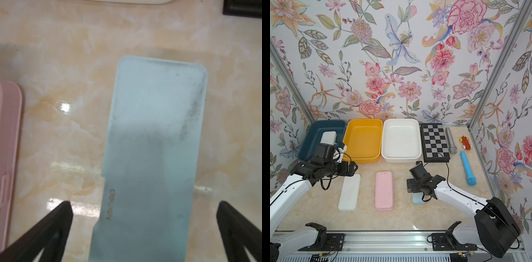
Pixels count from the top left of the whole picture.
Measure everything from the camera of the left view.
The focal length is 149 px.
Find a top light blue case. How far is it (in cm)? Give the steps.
Location: (156, 138)
Edges: (103, 160), (195, 171)
Apparent span = √((195 − 103)² + (171 − 160)²) = 93 px
Actual span ≈ 6.3 cm
Distance from the camera = focal length × actual span / apparent span = 149 × 6.3 / 93 = 10.1 cm
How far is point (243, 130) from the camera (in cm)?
15.0
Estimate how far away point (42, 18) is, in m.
0.168
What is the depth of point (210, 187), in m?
0.148
